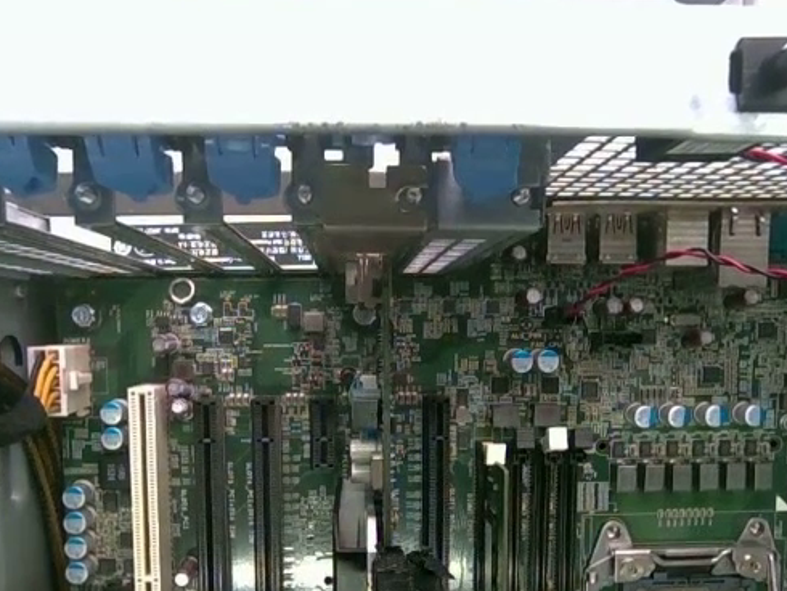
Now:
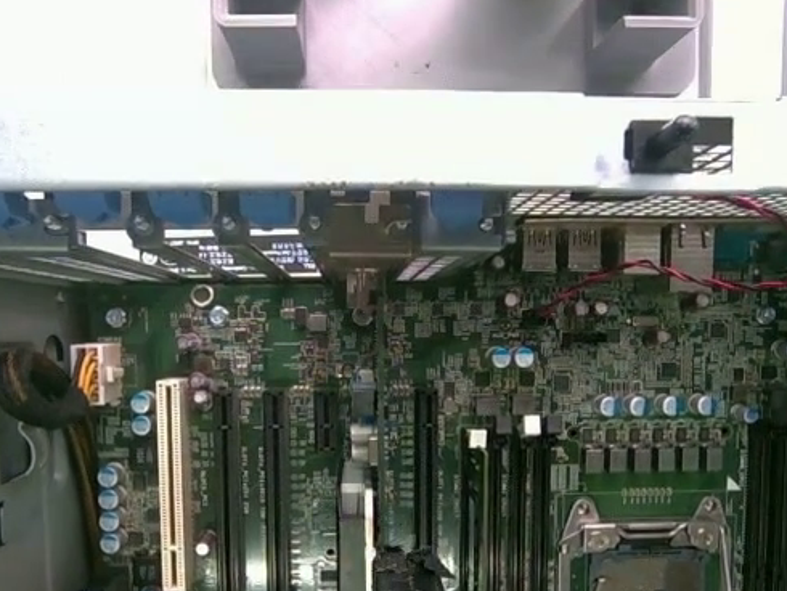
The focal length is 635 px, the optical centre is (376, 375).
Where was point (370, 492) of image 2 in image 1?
[373, 517]
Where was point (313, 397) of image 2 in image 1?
[309, 406]
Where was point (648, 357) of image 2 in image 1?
[687, 360]
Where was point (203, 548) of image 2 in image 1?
[182, 578]
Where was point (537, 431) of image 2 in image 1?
[563, 445]
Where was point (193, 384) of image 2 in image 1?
[171, 392]
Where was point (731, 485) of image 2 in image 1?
[781, 505]
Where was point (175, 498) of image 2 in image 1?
[151, 521]
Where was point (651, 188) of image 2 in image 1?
[763, 133]
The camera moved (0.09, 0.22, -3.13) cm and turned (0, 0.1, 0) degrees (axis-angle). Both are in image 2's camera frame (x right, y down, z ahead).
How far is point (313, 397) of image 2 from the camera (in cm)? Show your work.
Same point in image 1: (309, 406)
Lens distortion: small
Corrected for the turn = (309, 406) rotated by (0, -0.1, 0) degrees = (308, 406)
Parallax in y = 406 - 397 = 9 px, too small to triangulate
Estimated depth ≈ 26.0 cm
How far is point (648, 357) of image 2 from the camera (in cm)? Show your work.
Same point in image 1: (687, 360)
Lens distortion: small
Corrected for the turn = (687, 360) rotated by (0, -0.1, 0) degrees = (686, 360)
Parallax in x = 686 - 648 = 38 px
Pixels from centre = 686 - 376 = 310 px
Depth = (focal length * move right - pixels from centre * move ahead) / parallax = (635 * 0.09 - 310 * (-3.13)) / 38 = (57.15 - (-970.3)) / 38 = 1027.45 / 38 = 27.0 cm
